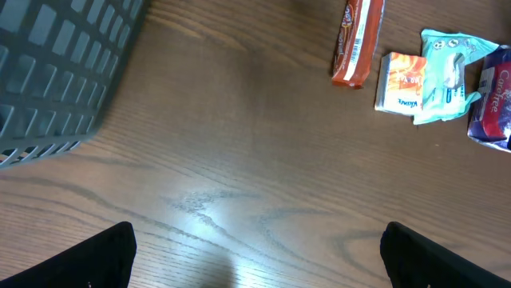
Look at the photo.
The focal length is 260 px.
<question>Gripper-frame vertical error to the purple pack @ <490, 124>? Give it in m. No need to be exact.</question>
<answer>0.05 m down</answer>
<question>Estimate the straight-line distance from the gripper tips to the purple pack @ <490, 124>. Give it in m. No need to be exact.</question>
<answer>0.38 m</answer>
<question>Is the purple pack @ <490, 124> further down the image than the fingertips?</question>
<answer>no</answer>
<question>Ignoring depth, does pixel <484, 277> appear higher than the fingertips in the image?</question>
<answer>no</answer>
